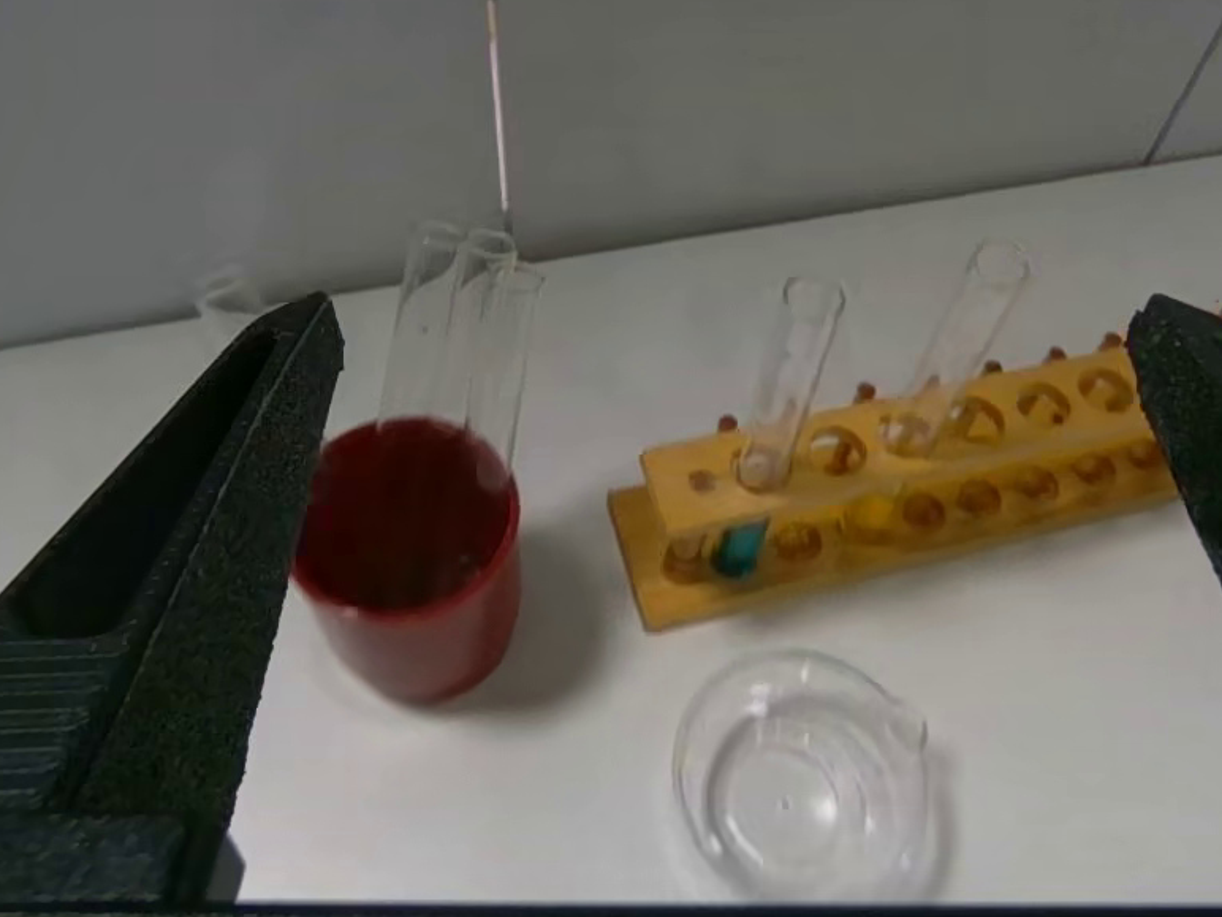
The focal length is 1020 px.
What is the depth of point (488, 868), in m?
0.368
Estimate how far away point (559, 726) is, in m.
0.402
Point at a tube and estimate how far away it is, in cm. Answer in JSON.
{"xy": [996, 276], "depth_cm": 30.6}
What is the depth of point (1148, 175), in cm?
63.1
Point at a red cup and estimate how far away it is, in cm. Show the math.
Pixel: (404, 553)
Edges: (406, 418), (406, 700)
Size in the image = 700 - 418 = 282 px
True size ≈ 10.7 cm
Depth = focal length * true size / size in the image = 1020 * 10.7 / 282 = 38.7 cm
